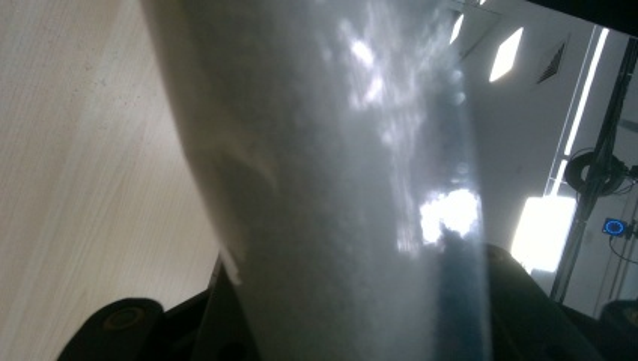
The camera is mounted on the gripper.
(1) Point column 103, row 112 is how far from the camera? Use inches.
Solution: About 9.3 inches from the camera.
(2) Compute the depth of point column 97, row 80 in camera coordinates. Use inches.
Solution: Depth: 8.7 inches.
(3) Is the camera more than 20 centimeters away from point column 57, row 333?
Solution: Yes.
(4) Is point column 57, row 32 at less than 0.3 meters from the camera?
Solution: Yes.
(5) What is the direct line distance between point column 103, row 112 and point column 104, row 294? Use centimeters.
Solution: They're about 19.5 centimeters apart.
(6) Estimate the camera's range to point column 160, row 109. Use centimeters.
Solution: It's roughly 30.8 centimeters from the lens.
